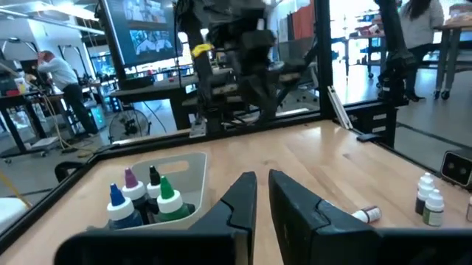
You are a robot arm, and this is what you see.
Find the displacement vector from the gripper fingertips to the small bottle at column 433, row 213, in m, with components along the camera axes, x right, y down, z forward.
0.234, 0.078, 0.185

